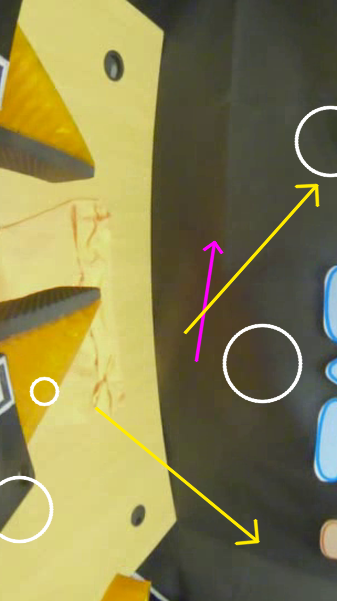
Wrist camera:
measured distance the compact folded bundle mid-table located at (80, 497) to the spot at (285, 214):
65 centimeters
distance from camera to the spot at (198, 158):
62 centimeters
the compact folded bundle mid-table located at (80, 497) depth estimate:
55 centimeters
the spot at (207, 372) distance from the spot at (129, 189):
39 centimeters
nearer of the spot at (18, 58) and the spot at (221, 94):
the spot at (18, 58)
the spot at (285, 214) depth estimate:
55 centimeters
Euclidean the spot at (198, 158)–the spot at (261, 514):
79 centimeters
